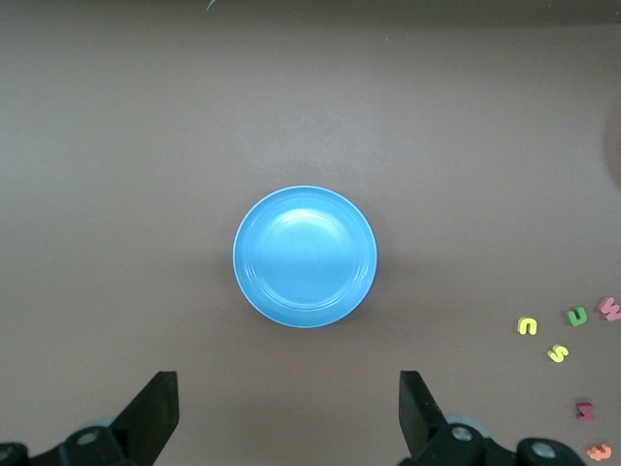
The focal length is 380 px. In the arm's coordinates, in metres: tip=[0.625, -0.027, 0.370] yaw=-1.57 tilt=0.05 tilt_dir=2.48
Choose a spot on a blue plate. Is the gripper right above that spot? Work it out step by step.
Blue plate: at (305, 249)
Spot straight below the gripper: (314, 248)
Gap right in the picture ~ -0.013 m
Gap up in the picture ~ -0.002 m
Picture right, in the arm's axes = (cos(yaw), sin(yaw)) = (cos(-1.57), sin(-1.57)) = (0.001, -1.000)
Picture up, in the arm's axes = (-sin(yaw), cos(yaw)) = (1.000, 0.001)
Move = gap right * picture right + gap up * picture up = -0.013 * (0.001, -1.000) + (-0.002) * (1.000, 0.001) = (-0.002, 0.013) m
Target = tip + move = (0.625, -0.027) + (-0.002, 0.013) = (0.623, -0.014) m
Distance to move = sqrt((-0.002)**2 + 0.013**2) = 0.013 m
Lined up (within 0.02 m)? 0.013 < 0.02, so yes
